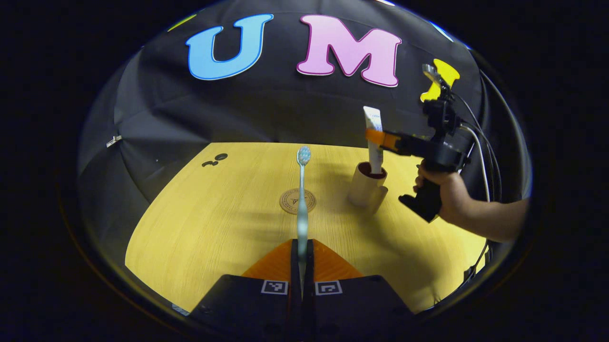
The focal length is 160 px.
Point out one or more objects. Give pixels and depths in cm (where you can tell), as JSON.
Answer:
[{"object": "wooden table", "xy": [209, 218], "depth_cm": 29.9}, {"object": "round cork coaster", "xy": [290, 204], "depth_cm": 35.9}, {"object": "white toothpaste tube", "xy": [376, 160]}, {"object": "beige cup", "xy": [364, 190], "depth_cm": 32.3}]

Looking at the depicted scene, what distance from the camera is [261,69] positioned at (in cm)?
36.2

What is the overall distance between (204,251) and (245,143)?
20.62 inches

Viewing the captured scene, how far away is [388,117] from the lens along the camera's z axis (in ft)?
1.65

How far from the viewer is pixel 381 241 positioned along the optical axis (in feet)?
0.87

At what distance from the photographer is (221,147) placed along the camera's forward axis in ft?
1.90

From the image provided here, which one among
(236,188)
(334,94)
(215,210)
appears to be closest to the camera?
(215,210)

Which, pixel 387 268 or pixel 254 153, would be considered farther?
pixel 254 153

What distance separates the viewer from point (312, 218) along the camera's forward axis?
0.33 metres

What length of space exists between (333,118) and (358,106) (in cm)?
11.3

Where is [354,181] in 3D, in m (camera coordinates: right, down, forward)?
(0.118, 0.016, 0.336)

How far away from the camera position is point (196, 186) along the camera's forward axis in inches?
15.02

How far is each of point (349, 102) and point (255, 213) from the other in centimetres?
50.6

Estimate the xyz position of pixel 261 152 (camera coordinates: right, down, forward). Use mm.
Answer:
(-160, -97, 565)

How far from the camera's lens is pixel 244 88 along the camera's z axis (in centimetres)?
41.1

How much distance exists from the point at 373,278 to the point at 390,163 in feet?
1.98

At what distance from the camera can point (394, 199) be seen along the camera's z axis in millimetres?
393

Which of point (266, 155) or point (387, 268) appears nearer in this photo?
point (387, 268)
